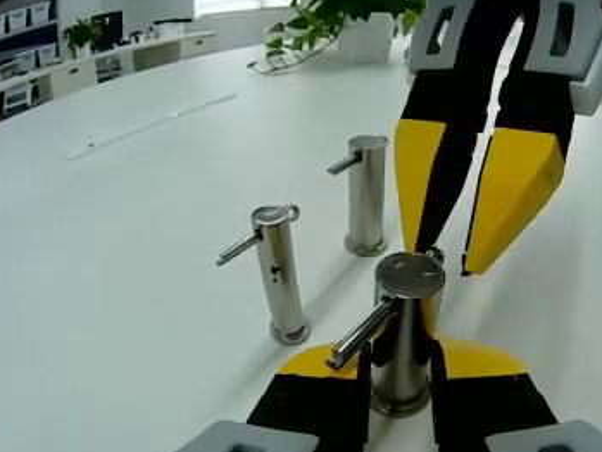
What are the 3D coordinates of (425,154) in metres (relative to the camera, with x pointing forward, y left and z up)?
(0.115, -0.041, 0.024)

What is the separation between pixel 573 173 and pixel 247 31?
3596 millimetres

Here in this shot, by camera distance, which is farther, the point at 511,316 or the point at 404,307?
the point at 511,316

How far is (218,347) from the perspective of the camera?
0.16 metres

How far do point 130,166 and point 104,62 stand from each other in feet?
13.74

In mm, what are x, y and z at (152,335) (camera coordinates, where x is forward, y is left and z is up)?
(167, 76, -55)

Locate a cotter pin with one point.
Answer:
(359,330)

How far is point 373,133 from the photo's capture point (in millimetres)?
380

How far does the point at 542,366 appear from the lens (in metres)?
0.13

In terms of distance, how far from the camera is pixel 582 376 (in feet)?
0.38

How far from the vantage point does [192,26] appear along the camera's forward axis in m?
3.72

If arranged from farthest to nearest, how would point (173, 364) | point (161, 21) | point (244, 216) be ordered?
point (161, 21)
point (244, 216)
point (173, 364)

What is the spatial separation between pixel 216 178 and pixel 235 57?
0.85 metres

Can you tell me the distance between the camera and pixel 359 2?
69.2 cm

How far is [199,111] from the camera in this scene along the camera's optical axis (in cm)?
50.5

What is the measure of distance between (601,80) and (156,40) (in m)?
3.53

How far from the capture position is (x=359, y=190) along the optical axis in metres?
0.19

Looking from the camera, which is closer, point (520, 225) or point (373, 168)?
point (520, 225)
